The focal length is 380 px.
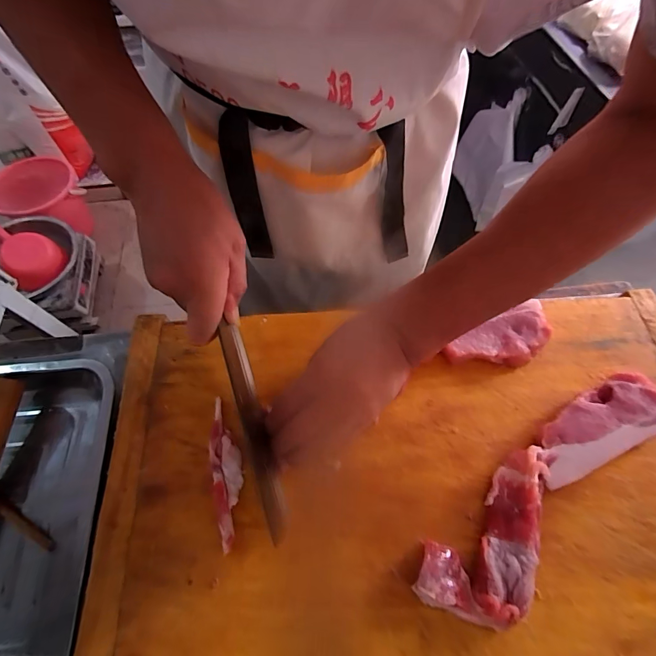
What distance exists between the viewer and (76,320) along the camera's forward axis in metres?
1.329

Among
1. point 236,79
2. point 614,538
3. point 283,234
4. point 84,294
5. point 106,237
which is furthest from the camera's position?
point 106,237

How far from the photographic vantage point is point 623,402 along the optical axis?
1.187 ft

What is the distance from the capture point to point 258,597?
29.9cm

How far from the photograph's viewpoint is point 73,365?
0.385 metres

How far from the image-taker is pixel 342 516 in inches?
12.88

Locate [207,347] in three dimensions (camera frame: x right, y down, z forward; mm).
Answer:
(-128, 19, 390)

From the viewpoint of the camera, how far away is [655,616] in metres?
0.316

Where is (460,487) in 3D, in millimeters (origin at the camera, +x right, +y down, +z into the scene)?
(115, 139, 350)

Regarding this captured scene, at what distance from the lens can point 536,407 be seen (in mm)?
383

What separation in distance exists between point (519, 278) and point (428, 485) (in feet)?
0.633

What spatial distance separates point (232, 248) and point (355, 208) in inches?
7.37

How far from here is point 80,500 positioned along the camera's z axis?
357 millimetres

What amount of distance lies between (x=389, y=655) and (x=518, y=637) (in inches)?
3.84

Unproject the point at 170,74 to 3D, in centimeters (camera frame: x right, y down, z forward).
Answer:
(-15.9, -25.5, 35.8)

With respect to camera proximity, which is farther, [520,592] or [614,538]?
[614,538]

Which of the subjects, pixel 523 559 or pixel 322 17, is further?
pixel 523 559

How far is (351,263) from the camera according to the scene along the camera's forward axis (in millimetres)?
524

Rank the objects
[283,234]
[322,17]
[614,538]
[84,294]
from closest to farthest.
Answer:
[322,17] < [614,538] < [283,234] < [84,294]

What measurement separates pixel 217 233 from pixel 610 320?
1.411ft

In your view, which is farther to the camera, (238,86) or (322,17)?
(238,86)

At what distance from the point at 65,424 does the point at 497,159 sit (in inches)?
41.56

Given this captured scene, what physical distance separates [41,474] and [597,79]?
3.381ft
